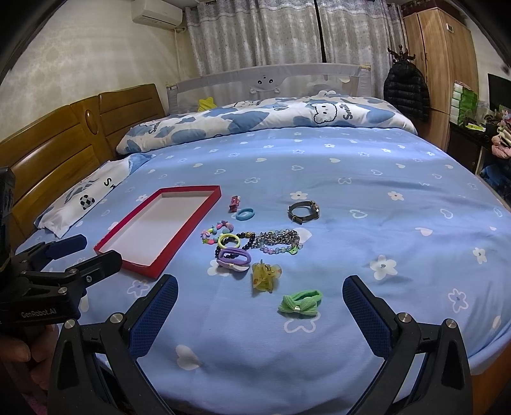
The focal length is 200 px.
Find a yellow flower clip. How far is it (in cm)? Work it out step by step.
Pixel: (264, 276)
Edges: (259, 291), (268, 264)
Size in pixels = sqrt((268 - 259)^2 + (291 - 264)^2) = 28 px
Actual size: about 3.8 cm
Depth = focal length * actual size / size in pixels = 200 * 3.8 / 28 = 27.1 cm
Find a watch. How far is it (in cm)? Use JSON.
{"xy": [303, 210], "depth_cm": 38.5}
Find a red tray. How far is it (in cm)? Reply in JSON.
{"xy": [191, 220], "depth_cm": 36.5}
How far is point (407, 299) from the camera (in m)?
0.184
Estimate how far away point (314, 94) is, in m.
1.390
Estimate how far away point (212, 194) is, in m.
0.442
